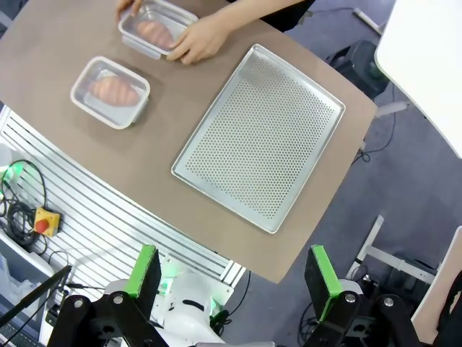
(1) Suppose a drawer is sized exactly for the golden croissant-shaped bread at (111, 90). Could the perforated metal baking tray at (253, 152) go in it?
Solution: No.
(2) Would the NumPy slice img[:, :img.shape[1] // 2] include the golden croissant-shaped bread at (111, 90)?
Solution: Yes.
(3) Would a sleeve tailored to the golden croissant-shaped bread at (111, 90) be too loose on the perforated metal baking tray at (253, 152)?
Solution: No.
